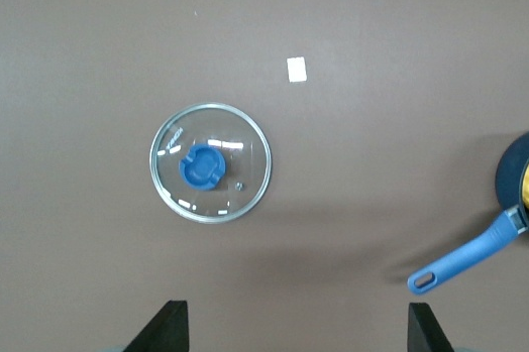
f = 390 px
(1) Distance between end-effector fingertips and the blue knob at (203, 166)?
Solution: 38.3 cm.
